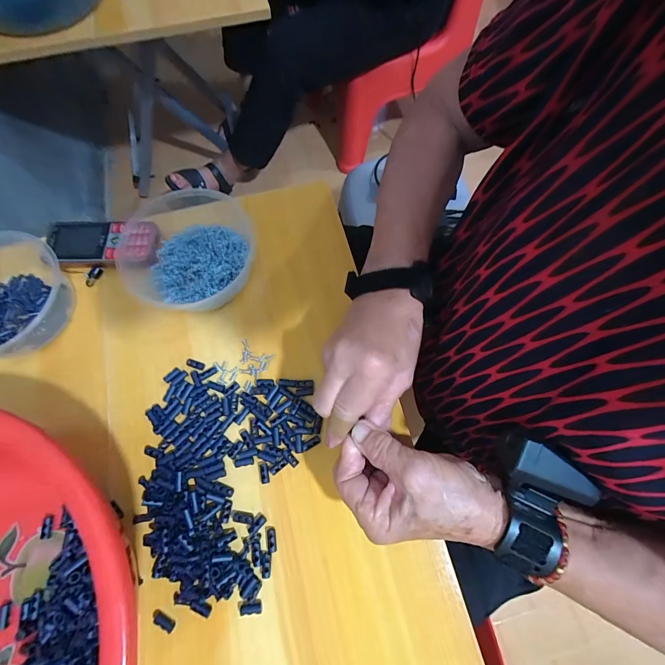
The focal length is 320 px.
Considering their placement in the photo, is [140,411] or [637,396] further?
[140,411]

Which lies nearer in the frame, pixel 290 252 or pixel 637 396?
pixel 637 396

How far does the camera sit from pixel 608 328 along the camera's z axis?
19.7 cm

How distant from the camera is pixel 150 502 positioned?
1.011 feet

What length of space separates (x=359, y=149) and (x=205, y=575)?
1107 mm

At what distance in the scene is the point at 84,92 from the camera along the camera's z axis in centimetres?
96.6

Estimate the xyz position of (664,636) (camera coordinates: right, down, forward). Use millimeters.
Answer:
(203, 186, 198)

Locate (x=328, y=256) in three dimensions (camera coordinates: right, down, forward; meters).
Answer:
(-0.005, -0.096, 0.409)

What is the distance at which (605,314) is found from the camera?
7.75 inches

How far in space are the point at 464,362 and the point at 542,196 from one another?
0.15 meters

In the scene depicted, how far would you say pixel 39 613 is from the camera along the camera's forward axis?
279 mm

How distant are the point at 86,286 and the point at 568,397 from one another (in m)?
0.49

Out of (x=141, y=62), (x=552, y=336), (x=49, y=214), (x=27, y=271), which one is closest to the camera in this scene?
(x=552, y=336)

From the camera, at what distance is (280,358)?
35.9 centimetres

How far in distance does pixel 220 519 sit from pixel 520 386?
0.29m

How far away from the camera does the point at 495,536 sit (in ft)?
0.72

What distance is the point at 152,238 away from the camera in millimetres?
392

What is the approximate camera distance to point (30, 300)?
0.38 metres

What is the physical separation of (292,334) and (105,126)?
1.25 meters

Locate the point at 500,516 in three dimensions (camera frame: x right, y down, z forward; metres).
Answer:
(0.115, 0.126, 0.222)

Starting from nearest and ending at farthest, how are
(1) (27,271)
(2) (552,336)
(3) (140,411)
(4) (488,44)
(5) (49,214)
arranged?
1. (2) (552,336)
2. (4) (488,44)
3. (3) (140,411)
4. (1) (27,271)
5. (5) (49,214)

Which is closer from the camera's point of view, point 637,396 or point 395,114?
point 637,396

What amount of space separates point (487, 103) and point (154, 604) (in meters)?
0.51
